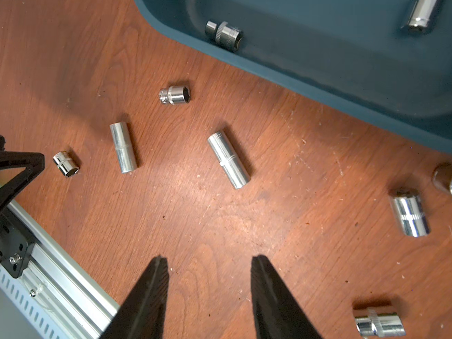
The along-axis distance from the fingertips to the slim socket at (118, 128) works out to 14.7 centimeters.
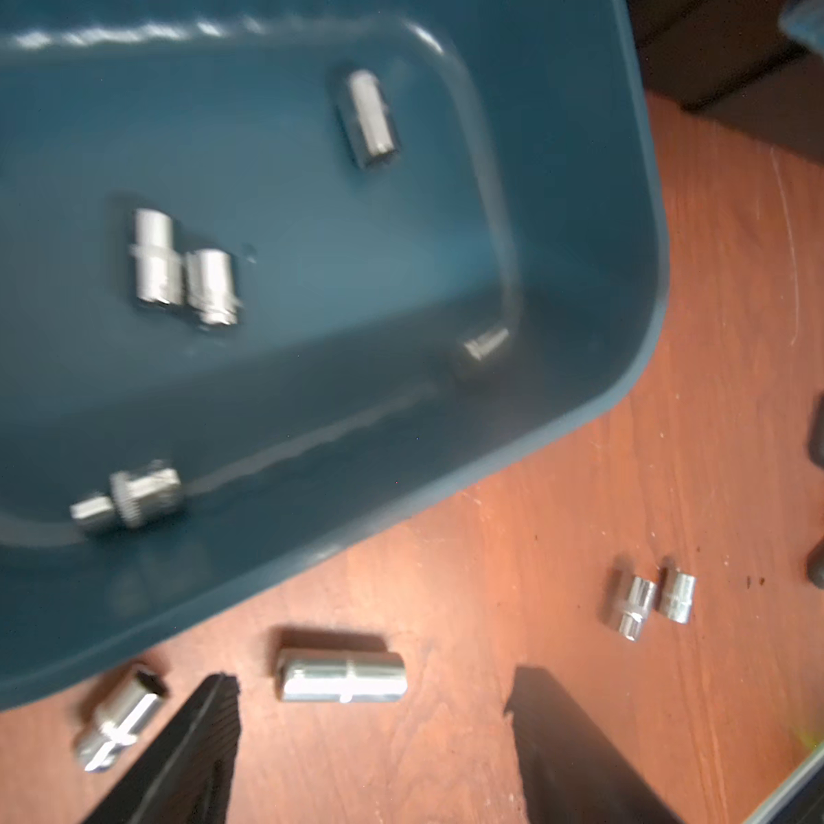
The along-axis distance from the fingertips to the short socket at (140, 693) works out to 2.8 centimeters.
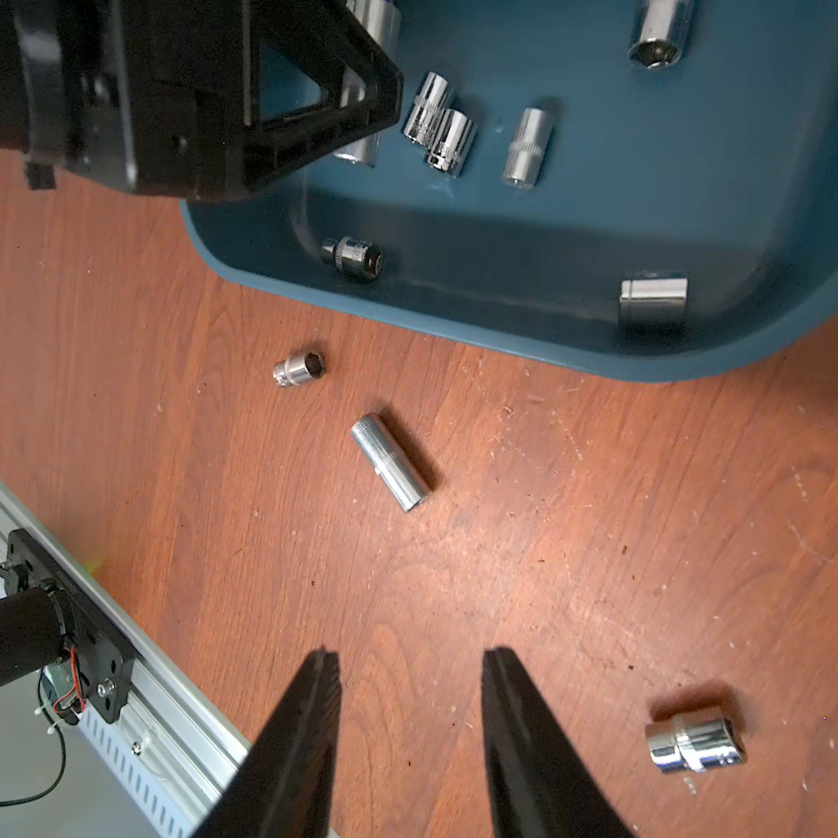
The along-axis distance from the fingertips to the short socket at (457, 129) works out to 15.9 centimeters.
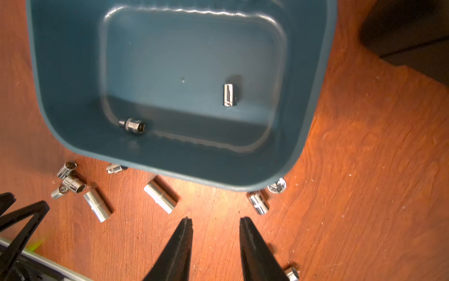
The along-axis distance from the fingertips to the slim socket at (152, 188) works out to 9.6 centimeters.
